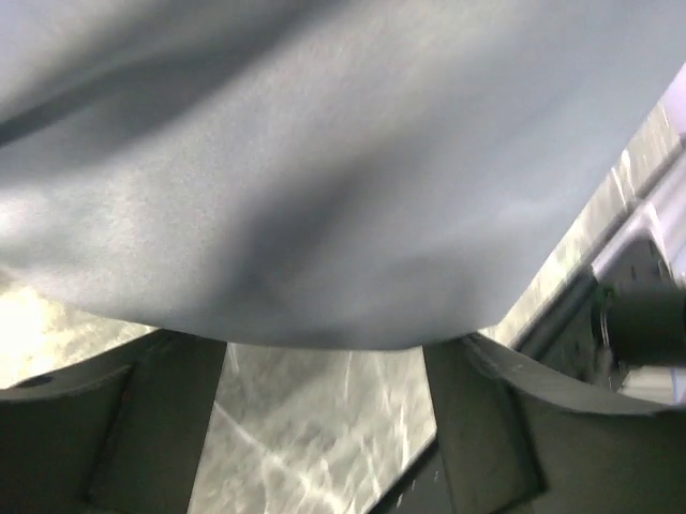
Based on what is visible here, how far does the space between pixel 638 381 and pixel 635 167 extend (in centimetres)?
20.0

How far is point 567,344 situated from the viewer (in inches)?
11.89

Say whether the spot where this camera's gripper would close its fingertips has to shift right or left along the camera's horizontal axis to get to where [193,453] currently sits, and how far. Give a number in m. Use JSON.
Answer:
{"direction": "left", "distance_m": 0.036}

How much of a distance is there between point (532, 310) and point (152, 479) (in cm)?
27.9

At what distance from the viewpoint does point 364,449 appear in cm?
22.8

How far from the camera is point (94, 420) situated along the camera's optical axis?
7.0 centimetres

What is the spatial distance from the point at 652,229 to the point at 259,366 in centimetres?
38.4

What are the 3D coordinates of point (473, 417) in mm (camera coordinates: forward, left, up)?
(93, -29, -35)

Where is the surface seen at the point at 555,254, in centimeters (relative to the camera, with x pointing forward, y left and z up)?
(32.5, -16.7, 0.4)

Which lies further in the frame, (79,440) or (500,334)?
(500,334)

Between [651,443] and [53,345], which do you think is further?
[53,345]

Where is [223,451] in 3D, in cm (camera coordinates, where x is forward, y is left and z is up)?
(19.7, 5.6, -9.0)

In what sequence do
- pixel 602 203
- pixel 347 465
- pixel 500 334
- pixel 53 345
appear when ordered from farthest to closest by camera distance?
pixel 602 203, pixel 500 334, pixel 347 465, pixel 53 345

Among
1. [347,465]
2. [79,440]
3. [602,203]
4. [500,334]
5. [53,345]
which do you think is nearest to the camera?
[79,440]

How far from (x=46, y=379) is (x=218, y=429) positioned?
0.13 m

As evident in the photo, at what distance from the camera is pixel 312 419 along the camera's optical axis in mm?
218

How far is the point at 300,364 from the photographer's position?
8.67 inches

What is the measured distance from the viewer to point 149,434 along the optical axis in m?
0.09

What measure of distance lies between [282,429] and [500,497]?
0.492 feet

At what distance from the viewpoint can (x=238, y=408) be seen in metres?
0.20

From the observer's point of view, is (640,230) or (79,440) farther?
(640,230)

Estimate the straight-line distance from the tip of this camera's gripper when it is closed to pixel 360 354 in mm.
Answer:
96

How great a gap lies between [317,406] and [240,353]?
0.164 feet

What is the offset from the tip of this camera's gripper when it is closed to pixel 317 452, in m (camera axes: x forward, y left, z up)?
(0.067, 0.006, -0.082)

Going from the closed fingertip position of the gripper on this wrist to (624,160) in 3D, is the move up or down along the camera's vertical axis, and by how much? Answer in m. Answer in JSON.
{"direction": "up", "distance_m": 0.112}

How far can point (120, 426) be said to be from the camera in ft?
0.26

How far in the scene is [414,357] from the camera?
25.2 cm
